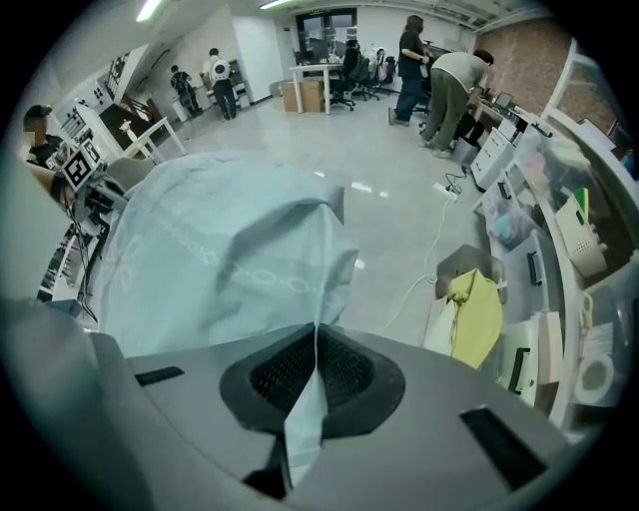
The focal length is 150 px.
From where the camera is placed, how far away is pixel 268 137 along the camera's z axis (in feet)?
5.166

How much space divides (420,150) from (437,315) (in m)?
1.741

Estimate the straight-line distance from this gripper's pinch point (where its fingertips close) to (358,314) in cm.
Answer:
67.8

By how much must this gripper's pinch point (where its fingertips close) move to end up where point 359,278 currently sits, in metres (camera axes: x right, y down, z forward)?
(0.225, 0.087, 0.668)

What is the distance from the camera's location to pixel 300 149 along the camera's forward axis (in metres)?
1.357

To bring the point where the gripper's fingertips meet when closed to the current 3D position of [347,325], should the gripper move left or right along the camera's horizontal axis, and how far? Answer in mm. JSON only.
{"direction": "right", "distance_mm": 149}

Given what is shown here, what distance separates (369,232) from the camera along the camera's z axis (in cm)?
89.0

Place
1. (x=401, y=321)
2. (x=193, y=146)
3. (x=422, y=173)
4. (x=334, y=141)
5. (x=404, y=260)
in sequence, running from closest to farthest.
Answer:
(x=401, y=321)
(x=404, y=260)
(x=422, y=173)
(x=334, y=141)
(x=193, y=146)

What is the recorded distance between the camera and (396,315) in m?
0.683

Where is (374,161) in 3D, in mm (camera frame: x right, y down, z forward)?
(514, -834, 1210)

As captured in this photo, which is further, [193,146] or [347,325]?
[193,146]

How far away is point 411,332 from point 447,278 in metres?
0.331

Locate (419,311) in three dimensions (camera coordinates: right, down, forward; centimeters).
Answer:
(53.4, 31.4, 67.9)

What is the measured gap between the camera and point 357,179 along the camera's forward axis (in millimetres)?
1101

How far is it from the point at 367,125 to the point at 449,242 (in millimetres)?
1803

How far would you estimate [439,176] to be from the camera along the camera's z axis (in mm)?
1116

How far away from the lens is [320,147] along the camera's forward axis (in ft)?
4.419

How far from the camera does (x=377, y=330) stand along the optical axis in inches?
26.05

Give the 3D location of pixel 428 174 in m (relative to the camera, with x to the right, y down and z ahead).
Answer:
(1.022, -0.727, 1.125)

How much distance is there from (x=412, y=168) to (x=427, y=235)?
749 millimetres

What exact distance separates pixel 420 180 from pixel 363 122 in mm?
1317

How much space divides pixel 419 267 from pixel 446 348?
45.7 centimetres

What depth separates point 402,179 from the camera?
3.584ft

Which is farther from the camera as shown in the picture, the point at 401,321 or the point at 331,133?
the point at 331,133

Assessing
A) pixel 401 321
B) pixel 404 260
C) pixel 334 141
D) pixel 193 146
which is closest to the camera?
pixel 401 321

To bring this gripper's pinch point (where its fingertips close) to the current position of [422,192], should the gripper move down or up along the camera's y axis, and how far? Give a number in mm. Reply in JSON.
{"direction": "up", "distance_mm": 539}

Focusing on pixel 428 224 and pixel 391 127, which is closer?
pixel 428 224
